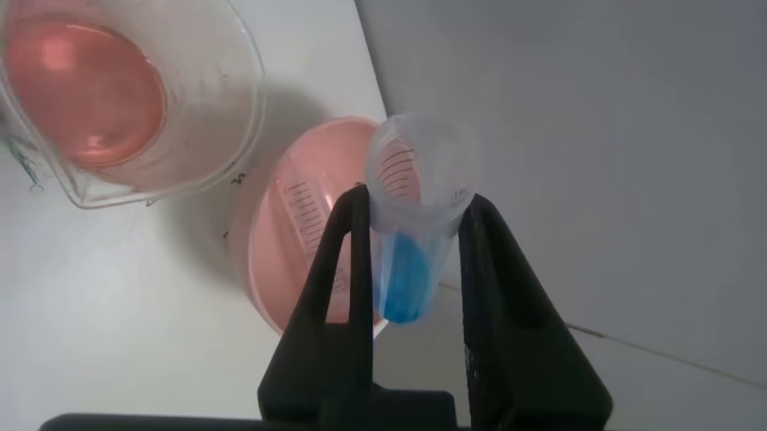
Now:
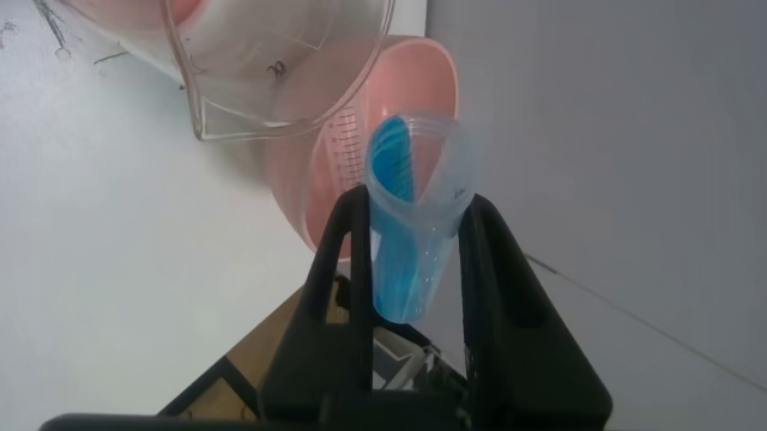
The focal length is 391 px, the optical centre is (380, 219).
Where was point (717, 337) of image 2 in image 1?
out of view
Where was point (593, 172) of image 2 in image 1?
[587, 210]
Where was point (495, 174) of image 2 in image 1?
hidden
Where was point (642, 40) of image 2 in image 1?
[567, 70]
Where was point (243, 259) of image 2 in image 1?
[242, 370]
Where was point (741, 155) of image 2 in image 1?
[719, 144]
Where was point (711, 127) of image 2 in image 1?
[672, 126]
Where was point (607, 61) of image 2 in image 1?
[546, 100]
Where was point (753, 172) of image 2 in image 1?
[744, 158]
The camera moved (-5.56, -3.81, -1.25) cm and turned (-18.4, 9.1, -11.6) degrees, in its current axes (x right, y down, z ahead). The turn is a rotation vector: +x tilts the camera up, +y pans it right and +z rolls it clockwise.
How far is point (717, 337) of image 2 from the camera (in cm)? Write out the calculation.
In image 1: out of view, so can't triangulate
Depth by eye ≈ 32.9 cm
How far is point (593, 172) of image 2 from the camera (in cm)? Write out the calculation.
In image 1: (587, 210)
Lens distortion: small
Without the rotation = (587, 210) rotated by (18.4, -9.1, 11.6) degrees = (530, 121)
Shift in x = 530 - 593 = -63 px
Pixels from centre = 530 - 380 = 150 px
Depth = (focal length · move right - pixels from centre · move ahead) / shift = (391 · (-5.56) - 150 · (-1.25)) / (-63) = (-2173.96 - (-187.5)) / (-63) = -1986.46 / (-63) = 31.5 cm
